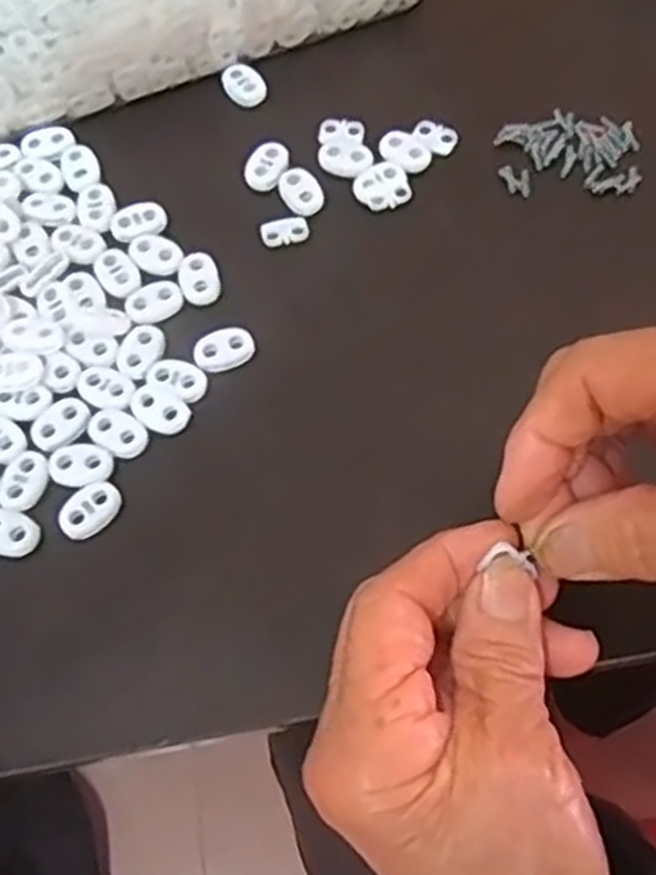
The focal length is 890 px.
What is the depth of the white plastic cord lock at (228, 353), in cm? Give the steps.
Opposite edges: (193, 351), (256, 351)
Actual span ≈ 2.4 cm
Apparent span = 256 - 193 = 63 px
Distance from the camera = focal length * actual span / apparent span = 890 * 2.4 / 63 = 33.9 cm
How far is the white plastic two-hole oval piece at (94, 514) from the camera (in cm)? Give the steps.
Opposite edges: (62, 533), (117, 488)
Actual span ≈ 2.5 cm
Apparent span = sqrt((117 - 62)^2 + (533 - 488)^2) = 71 px
Distance from the camera = focal length * actual span / apparent span = 890 * 2.5 / 71 = 31.3 cm
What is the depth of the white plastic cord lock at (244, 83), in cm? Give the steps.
Opposite edges: (221, 86), (267, 86)
Actual span ≈ 2.0 cm
Apparent span = 267 - 221 = 46 px
Distance from the camera = focal length * actual span / apparent span = 890 * 2.0 / 46 = 38.7 cm
